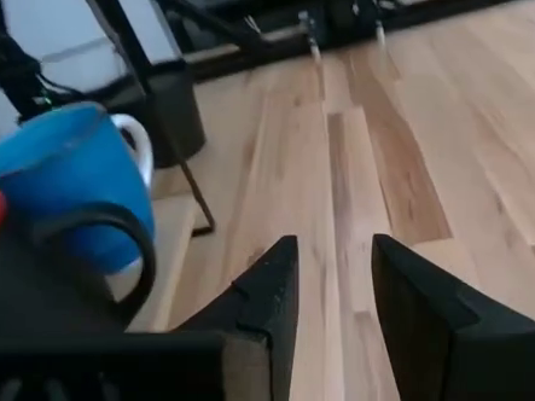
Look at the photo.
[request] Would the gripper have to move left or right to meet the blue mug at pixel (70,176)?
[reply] left
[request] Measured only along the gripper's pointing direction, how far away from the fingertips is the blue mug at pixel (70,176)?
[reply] 12.1 cm
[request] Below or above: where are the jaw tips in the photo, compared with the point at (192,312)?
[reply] above
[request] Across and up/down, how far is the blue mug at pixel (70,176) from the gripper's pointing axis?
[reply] left by 14.6 cm / down by 2.1 cm
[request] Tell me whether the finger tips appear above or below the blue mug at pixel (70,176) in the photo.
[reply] below
